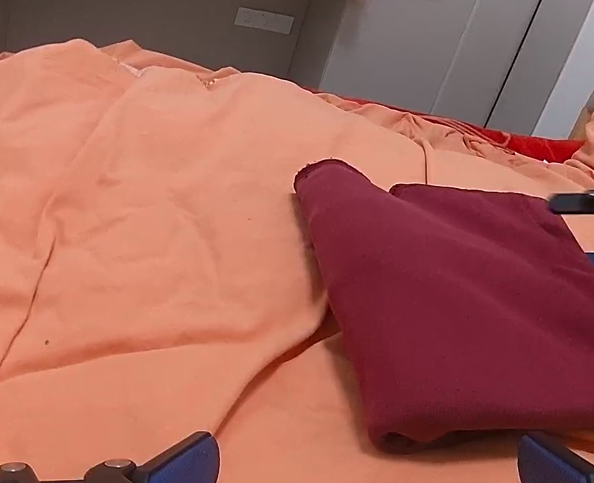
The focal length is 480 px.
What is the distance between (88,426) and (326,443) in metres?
0.120

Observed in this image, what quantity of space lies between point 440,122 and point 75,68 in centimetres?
104.2

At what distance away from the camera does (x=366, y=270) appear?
270 millimetres

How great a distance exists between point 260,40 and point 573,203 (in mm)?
2012

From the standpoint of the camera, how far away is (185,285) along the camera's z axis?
30.9 centimetres

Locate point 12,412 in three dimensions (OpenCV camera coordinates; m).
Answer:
(-0.151, 0.079, 0.206)

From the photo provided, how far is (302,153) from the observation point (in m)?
0.478

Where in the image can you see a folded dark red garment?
(479, 301)

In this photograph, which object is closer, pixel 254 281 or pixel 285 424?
pixel 285 424

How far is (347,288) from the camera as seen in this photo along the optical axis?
0.272 metres

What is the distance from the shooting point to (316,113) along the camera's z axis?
59.4 cm

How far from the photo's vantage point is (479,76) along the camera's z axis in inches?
70.87

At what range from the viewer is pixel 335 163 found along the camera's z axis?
39.5 centimetres

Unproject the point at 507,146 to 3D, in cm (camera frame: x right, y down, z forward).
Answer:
(62.3, -30.7, 134.4)

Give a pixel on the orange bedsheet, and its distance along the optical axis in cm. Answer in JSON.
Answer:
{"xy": [106, 237], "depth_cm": 32.8}

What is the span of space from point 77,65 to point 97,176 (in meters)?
0.233

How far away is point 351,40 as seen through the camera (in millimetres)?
1636

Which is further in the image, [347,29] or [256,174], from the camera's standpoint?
[347,29]

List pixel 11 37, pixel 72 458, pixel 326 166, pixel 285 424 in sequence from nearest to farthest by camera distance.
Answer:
pixel 72 458 → pixel 285 424 → pixel 326 166 → pixel 11 37
